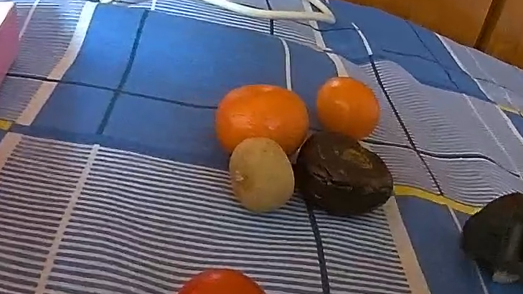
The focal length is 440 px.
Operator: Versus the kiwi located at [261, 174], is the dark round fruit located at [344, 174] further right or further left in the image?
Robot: right
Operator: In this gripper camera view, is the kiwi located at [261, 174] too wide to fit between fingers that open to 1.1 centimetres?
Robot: Yes
